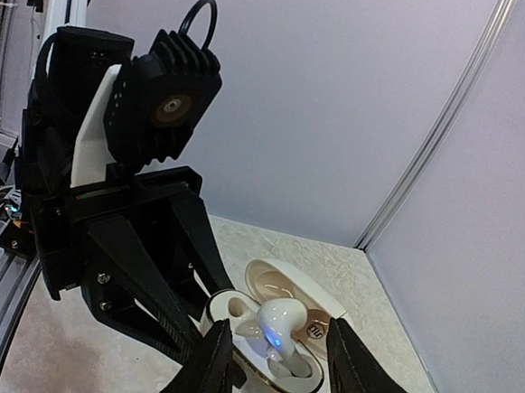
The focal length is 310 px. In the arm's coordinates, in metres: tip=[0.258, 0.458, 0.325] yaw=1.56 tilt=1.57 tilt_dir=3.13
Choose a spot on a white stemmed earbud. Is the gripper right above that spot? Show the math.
White stemmed earbud: pixel (281, 316)
Spot straight below the gripper: (279, 333)
Offset right in the picture ≈ 0.000 m
Offset up in the picture ≈ 0.006 m
Picture right, in the arm's axes = (cos(yaw), sin(yaw)) = (cos(1.56), sin(1.56)) = (0.011, 1.000)
Picture up, in the arm's axes = (-sin(yaw), cos(yaw)) = (-1.000, 0.011)
Move = offset right × picture right + offset up × picture up = 0.000 × (0.011, 1.000) + 0.006 × (-1.000, 0.011) = (-0.006, 0.000) m
Goal = tip + move = (0.258, 0.458) + (-0.006, 0.000) = (0.252, 0.458) m
Distance to move = √((-0.006)² + 0.000²) = 0.006 m
Lined up (within 0.02 m)? 0.006 < 0.02, so yes
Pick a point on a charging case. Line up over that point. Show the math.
Charging case: pixel (271, 279)
Spot straight below the gripper: (279, 333)
Offset right in the picture ≈ -0.003 m
Offset up in the picture ≈ 0.025 m
Picture right, in the arm's axes = (cos(yaw), sin(yaw)) = (cos(1.56), sin(1.56)) = (0.011, 1.000)
Picture up, in the arm's axes = (-sin(yaw), cos(yaw)) = (-1.000, 0.011)
Move = offset right × picture right + offset up × picture up = -0.003 × (0.011, 1.000) + 0.025 × (-1.000, 0.011) = (-0.025, -0.003) m
Goal = tip + move = (0.258, 0.458) + (-0.025, -0.003) = (0.233, 0.455) m
Distance to move = √((-0.025)² + (-0.003)²) = 0.025 m
Lined up to begin with (within 0.02 m)? 0.025 ≥ 0.02, so no
